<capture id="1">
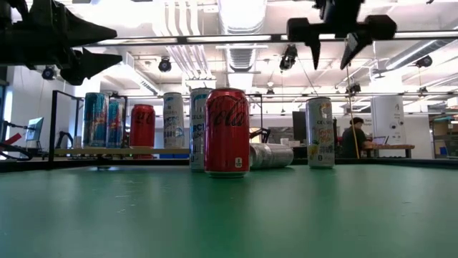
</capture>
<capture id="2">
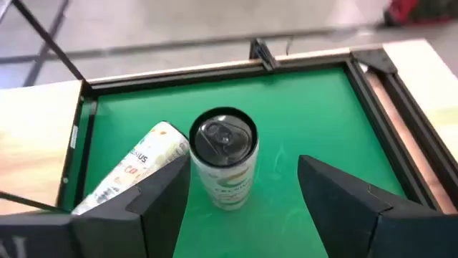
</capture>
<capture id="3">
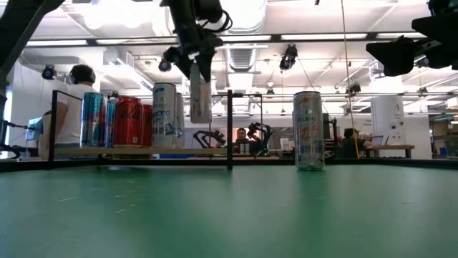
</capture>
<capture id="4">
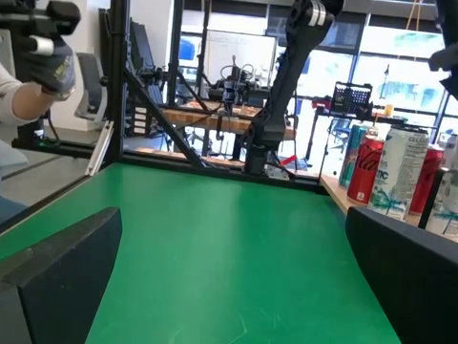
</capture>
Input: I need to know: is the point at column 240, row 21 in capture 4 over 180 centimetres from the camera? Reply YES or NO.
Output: YES.
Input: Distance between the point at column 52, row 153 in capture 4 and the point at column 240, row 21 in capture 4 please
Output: 333.7 centimetres.
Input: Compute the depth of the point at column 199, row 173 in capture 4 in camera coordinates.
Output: 84.3 centimetres.
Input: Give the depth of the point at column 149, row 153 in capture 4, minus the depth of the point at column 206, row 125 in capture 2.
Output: 70.8 centimetres.
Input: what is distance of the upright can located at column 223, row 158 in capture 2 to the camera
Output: 17.1 centimetres.
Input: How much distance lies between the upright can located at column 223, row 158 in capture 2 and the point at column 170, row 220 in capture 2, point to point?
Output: 9.6 centimetres.
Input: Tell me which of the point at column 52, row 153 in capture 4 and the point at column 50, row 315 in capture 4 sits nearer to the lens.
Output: The point at column 50, row 315 in capture 4.
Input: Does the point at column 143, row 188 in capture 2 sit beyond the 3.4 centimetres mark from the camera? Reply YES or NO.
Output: YES.
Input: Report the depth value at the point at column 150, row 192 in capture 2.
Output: 6.9 centimetres.
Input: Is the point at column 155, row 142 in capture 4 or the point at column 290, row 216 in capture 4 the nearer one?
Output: The point at column 290, row 216 in capture 4.
